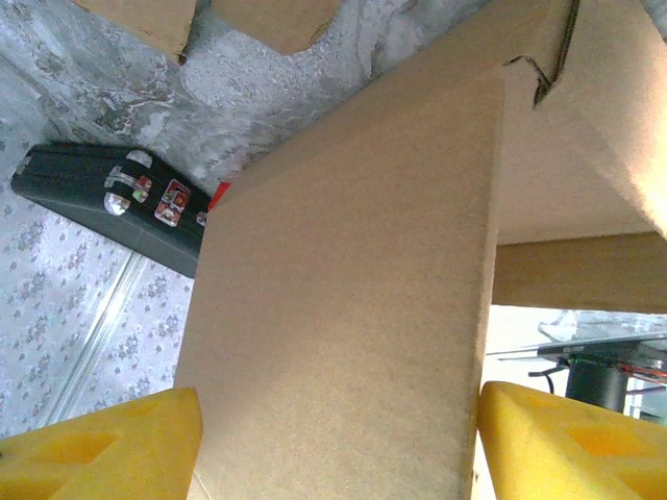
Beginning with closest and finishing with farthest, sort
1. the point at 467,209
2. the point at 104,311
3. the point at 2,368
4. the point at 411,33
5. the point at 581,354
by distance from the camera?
the point at 467,209 → the point at 411,33 → the point at 581,354 → the point at 2,368 → the point at 104,311

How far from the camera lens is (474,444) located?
0.288 feet

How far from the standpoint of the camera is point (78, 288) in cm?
71.9

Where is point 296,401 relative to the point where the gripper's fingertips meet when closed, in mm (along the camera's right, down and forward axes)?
(-15, 19, 54)

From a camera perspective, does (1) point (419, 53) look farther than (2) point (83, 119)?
No

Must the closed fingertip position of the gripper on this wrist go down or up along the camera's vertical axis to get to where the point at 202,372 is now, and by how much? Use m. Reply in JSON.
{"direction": "down", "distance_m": 0.039}

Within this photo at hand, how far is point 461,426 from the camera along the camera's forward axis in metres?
0.09

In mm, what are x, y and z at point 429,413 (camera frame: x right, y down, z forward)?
(23, 39, 96)

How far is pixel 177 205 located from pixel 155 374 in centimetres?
52.5

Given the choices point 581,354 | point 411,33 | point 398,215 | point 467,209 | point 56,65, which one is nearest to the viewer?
point 467,209

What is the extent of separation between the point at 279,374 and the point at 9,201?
55.4 centimetres

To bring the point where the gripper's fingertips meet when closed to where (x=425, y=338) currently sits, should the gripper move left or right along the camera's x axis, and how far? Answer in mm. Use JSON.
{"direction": "right", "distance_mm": 22}

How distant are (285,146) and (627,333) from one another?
382 millimetres

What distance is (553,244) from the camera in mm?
271

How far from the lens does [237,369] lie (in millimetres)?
203

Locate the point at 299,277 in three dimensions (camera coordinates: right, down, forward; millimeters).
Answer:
(-15, 11, 169)

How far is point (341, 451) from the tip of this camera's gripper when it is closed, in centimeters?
3.6

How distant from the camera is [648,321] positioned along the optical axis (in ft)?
1.15

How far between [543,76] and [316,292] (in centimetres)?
9.9

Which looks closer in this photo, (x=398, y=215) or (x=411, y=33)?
(x=398, y=215)

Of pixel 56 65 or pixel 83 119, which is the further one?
pixel 83 119

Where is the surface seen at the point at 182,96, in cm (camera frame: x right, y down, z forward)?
(-9.8, -10.0, 26.2)

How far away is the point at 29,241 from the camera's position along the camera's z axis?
0.58 metres

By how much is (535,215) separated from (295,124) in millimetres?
153

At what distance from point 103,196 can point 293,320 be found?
10.93 inches

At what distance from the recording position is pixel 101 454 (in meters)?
0.06

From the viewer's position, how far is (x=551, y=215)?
23.2cm
